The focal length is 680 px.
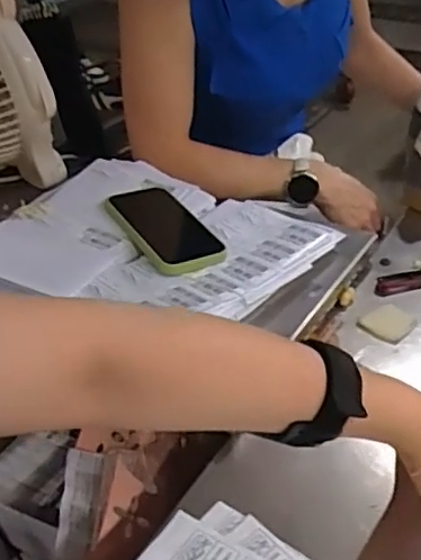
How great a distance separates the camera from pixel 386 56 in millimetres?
1014

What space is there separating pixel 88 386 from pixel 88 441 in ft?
1.44

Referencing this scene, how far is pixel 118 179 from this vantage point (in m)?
0.78

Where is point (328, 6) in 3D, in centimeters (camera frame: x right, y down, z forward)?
(14.0, -32.7, 81.9)

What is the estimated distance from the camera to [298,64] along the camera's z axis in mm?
842

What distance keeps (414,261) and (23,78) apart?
0.50 metres

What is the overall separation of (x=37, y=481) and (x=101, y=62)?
5.299 feet

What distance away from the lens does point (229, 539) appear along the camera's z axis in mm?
467

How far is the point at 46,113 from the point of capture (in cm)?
79.5

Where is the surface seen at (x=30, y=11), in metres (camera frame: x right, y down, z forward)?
(-0.258, -0.386, 0.984)

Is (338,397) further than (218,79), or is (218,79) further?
(218,79)

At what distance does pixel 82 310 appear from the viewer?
336mm

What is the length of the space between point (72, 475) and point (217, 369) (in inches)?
16.29

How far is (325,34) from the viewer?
83.2 centimetres

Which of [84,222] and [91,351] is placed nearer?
[91,351]

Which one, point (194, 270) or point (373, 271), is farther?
point (373, 271)

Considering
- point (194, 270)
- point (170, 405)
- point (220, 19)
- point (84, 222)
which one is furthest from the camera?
point (220, 19)

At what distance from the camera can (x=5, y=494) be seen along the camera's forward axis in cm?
106.2

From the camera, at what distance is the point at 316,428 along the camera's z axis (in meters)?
0.40

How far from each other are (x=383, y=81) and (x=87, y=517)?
2.529 feet

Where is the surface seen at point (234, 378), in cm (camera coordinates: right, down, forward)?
(1.3, 5.4, 37.0)

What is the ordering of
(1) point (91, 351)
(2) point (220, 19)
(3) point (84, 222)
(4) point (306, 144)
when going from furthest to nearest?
(4) point (306, 144) → (2) point (220, 19) → (3) point (84, 222) → (1) point (91, 351)

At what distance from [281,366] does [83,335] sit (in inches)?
4.65
